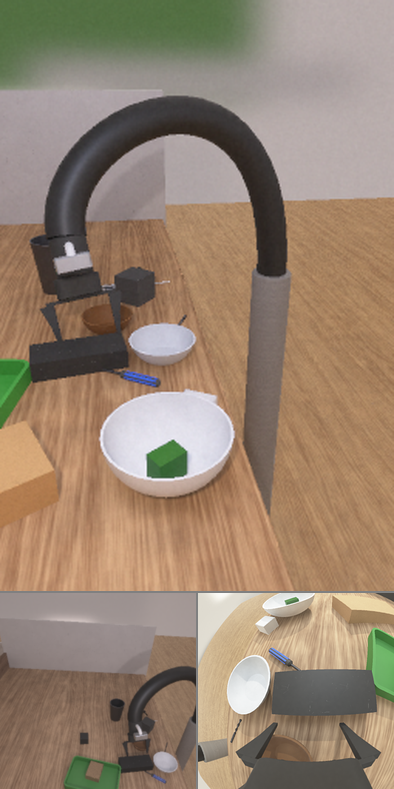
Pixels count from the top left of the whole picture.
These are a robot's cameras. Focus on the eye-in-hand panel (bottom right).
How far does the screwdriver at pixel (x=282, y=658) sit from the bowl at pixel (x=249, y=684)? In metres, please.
0.090 metres
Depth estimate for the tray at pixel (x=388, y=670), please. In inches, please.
4.7 inches
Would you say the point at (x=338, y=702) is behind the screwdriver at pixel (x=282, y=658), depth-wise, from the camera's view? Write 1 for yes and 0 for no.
0
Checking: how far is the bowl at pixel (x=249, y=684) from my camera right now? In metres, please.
0.183 metres
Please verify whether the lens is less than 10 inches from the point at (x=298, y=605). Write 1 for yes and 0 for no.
1
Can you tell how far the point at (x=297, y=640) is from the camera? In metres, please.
0.184 metres
